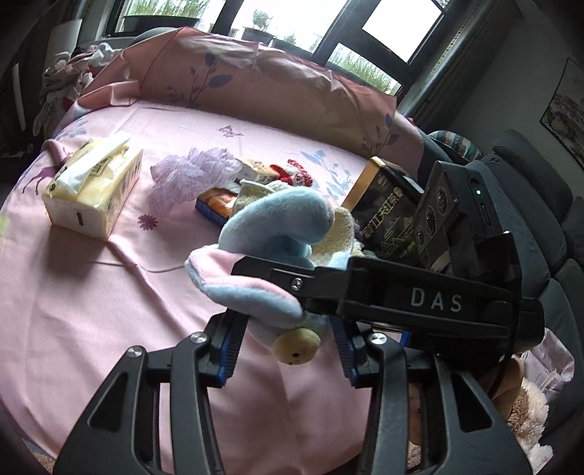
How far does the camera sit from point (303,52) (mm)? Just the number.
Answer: 961
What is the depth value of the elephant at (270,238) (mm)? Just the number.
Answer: 117
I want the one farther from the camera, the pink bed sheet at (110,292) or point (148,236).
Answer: point (148,236)
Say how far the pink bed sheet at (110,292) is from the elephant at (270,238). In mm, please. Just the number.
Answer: 165
